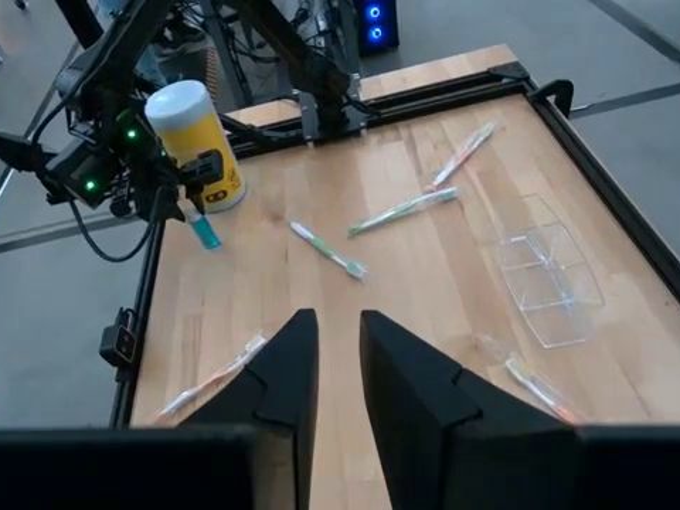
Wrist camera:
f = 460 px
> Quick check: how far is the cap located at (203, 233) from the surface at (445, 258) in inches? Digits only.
15.4
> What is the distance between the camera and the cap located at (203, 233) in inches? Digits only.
29.8
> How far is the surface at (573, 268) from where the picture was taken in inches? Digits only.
25.3
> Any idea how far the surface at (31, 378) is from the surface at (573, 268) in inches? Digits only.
74.2
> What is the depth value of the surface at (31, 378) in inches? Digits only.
66.0
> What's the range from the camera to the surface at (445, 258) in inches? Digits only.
27.1
